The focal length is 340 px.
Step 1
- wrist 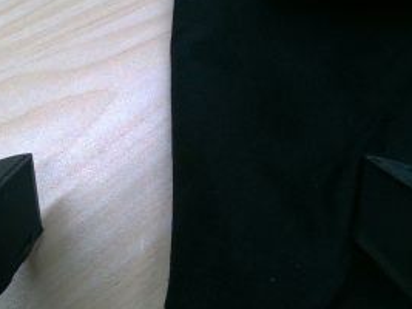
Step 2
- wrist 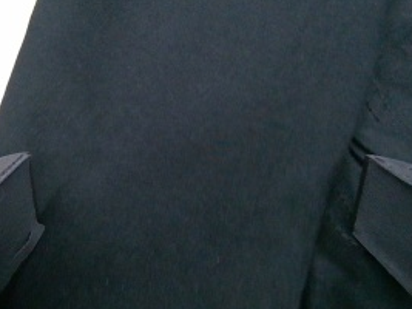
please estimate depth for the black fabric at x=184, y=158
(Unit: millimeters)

Approximately 111 millimetres.

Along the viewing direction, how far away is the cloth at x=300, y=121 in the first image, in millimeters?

Approximately 108 millimetres.

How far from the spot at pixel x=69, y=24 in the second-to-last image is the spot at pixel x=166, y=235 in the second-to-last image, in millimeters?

Approximately 95 millimetres.

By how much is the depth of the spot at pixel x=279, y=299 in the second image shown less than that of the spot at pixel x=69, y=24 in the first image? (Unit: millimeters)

31 millimetres.

